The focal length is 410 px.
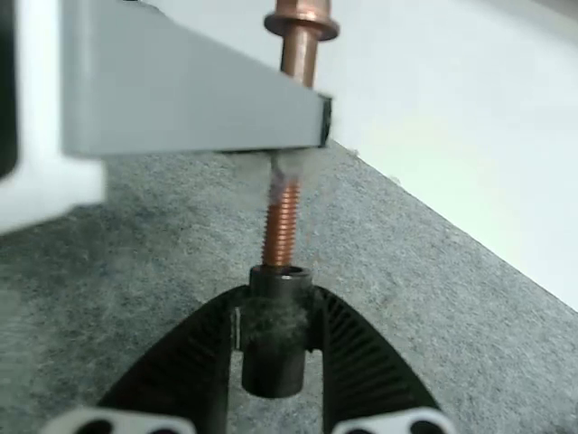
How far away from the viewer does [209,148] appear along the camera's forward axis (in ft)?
0.252

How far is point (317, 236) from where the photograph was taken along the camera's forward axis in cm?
35.1

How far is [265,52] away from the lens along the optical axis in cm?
55.2

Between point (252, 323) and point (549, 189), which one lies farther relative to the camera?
point (549, 189)

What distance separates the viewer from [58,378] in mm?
188

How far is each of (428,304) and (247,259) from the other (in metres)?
0.153

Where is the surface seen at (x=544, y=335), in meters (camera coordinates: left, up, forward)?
(-0.213, -0.103, 0.357)

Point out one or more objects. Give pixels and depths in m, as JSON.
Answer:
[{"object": "black sleeve", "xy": [275, 330], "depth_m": 0.111}]

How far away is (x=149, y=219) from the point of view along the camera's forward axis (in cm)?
29.3

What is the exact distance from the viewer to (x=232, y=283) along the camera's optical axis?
271 millimetres

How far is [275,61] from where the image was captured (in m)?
0.547

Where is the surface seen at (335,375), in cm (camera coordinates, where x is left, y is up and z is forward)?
(-0.8, -3.5, 9.1)

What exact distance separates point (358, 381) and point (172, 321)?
0.550 ft

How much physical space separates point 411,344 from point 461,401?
0.046 metres

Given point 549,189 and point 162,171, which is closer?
point 162,171

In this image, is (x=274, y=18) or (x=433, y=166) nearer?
(x=274, y=18)

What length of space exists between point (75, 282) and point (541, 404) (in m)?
0.318

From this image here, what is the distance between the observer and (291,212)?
0.124 metres
